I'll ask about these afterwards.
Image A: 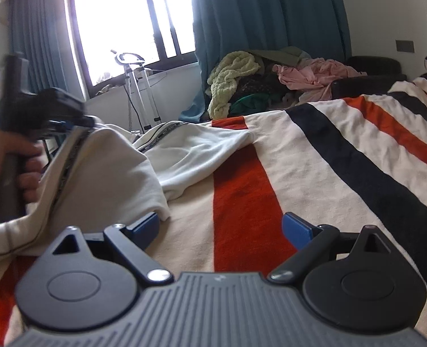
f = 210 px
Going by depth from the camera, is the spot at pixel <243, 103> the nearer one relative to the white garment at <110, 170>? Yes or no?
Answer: no
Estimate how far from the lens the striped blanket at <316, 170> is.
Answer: 32.5 cm
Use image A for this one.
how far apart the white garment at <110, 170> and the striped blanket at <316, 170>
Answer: 33.9 cm
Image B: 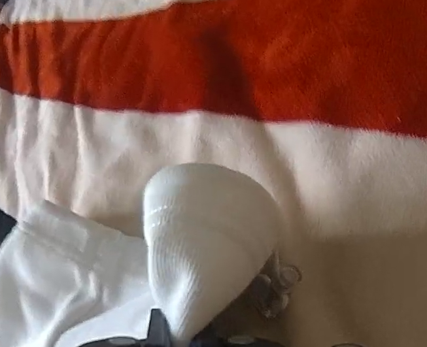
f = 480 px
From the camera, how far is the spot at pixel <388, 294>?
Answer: 16.1 cm
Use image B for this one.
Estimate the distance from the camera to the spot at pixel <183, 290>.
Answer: 12.2 cm
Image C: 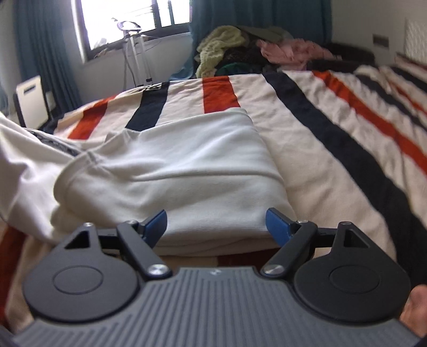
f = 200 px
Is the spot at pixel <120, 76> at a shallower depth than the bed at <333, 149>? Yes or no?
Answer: no
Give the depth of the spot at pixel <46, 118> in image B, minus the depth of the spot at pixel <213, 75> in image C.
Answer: -83.1 cm
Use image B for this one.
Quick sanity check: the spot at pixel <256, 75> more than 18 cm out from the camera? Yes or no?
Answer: yes
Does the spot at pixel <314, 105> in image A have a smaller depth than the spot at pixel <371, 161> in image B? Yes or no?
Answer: no
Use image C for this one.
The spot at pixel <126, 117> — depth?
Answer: 52.1 cm
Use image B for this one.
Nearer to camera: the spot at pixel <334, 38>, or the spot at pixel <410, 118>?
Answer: the spot at pixel <410, 118>
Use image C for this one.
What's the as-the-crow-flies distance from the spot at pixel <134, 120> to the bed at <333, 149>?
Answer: 46.9 cm
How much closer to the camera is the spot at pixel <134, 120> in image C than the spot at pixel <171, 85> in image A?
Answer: 105.2 cm
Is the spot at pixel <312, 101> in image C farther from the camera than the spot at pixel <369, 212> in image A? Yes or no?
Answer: yes
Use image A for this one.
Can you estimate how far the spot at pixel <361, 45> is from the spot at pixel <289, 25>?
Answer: 71.2 cm
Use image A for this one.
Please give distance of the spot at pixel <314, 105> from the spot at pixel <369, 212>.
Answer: 41.7 cm
